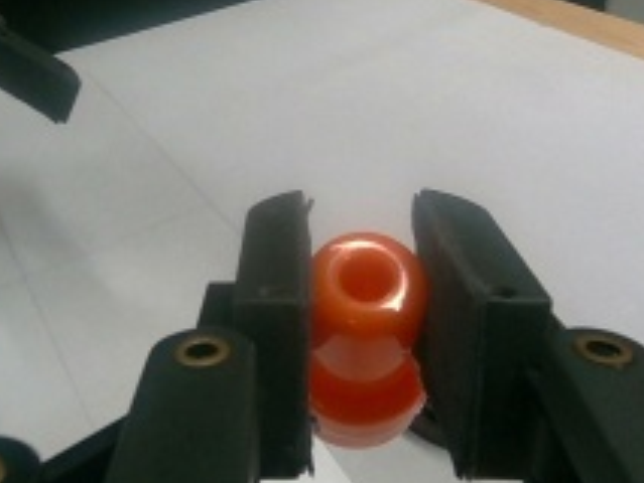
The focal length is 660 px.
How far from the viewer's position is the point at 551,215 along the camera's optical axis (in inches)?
11.94

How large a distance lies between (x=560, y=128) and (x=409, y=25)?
172 mm

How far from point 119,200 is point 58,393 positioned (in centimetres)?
12.1

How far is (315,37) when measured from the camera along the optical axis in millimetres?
478

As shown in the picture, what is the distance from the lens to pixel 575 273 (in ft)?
0.896

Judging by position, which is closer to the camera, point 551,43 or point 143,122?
point 143,122

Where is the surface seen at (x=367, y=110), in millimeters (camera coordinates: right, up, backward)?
(27, 79, -390)

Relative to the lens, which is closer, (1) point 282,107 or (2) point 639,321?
(2) point 639,321

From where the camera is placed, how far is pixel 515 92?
39.8 cm

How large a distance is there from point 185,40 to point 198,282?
0.267 m

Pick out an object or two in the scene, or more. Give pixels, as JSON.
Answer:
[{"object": "orange stamp", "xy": [364, 336]}]

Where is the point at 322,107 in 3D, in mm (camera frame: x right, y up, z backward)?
(0, 82, -395)

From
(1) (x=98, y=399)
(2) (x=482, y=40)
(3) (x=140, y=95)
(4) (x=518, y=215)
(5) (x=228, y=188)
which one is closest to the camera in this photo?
(1) (x=98, y=399)

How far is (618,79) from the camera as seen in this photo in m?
0.402

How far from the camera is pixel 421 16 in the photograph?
0.498 meters

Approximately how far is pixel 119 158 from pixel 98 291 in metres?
0.108

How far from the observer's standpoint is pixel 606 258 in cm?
28.0

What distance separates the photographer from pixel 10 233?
31.3 cm
